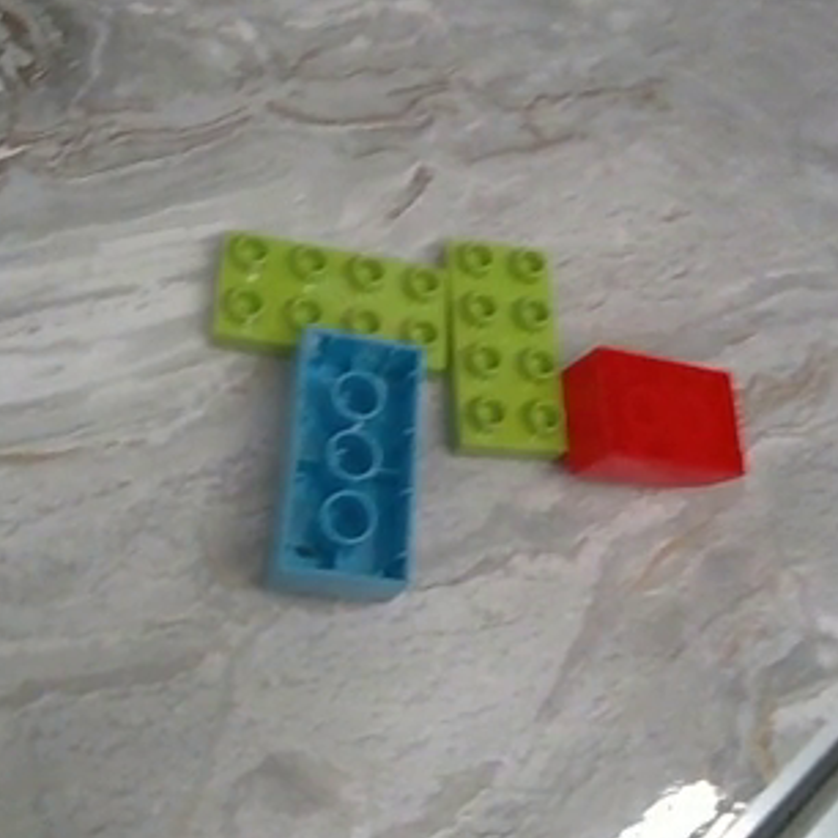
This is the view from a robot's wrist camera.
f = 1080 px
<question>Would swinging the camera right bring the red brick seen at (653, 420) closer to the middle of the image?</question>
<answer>yes</answer>
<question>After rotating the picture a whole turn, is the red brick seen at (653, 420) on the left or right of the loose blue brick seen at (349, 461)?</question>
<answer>right</answer>
